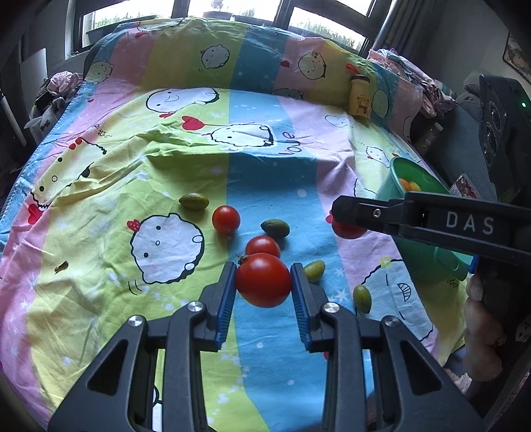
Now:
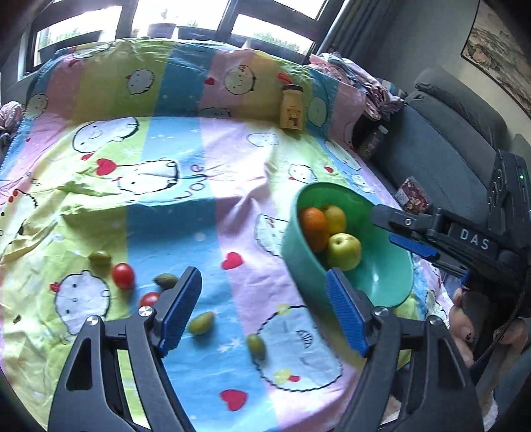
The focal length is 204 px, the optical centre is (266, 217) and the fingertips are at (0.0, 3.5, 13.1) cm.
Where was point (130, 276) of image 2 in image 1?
[236, 218]
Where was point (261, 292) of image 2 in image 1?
[365, 246]
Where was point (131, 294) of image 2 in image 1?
[231, 240]
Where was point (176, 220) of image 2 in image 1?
[280, 174]
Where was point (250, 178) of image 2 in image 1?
[339, 150]
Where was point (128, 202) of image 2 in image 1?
[231, 151]
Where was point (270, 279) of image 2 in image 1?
[373, 234]
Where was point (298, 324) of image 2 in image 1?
[398, 277]
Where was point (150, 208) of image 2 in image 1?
[256, 158]
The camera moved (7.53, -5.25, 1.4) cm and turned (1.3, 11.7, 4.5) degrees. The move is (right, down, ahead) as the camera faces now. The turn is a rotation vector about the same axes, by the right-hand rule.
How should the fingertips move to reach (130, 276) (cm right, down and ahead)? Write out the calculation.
In image 1: (236, 218)
Lens distortion: too large to triangulate
Estimated depth ~ 17.3 cm
Right of the camera ~ -14.3 cm
Down from the camera ~ 6.1 cm
From the fingertips = (right, down, depth) - fingertips = (-14.3, 6.1, 17.3) - (0.0, 3.5, 13.1) = (-14.3, 2.6, 4.2) cm
Between the fingers? no
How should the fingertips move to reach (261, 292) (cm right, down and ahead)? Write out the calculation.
In image 1: (365, 246)
Lens distortion: too large to triangulate
Estimated depth ~ 21.6 cm
Right of the camera ~ -0.6 cm
Down from the camera ~ 8.4 cm
From the fingertips = (right, down, depth) - fingertips = (-0.6, 8.4, 21.6) - (0.0, 3.5, 13.1) = (-0.6, 4.9, 8.5) cm
Between the fingers? no
